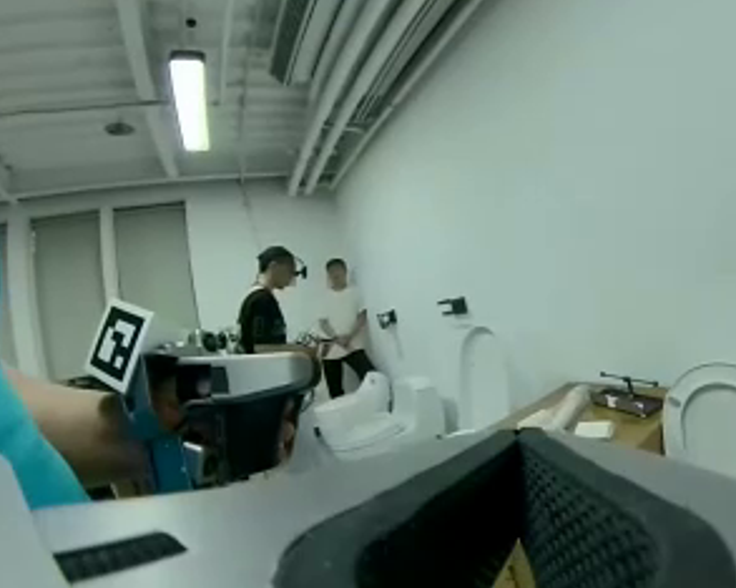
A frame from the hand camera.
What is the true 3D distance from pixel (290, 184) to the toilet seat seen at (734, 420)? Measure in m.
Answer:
Around 4.09 meters, point to point.
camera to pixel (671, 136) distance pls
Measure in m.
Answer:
0.83 meters or so.
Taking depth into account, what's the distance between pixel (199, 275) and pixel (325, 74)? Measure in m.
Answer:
Around 2.48 meters, point to point.
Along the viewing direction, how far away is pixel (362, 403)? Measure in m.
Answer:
3.22 meters, roughly.
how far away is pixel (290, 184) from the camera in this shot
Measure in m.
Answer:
It's roughly 4.04 meters from the lens.
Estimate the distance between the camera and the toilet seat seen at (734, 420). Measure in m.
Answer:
Estimated at 0.62 meters.
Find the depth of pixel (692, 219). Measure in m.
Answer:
Its depth is about 0.84 meters.
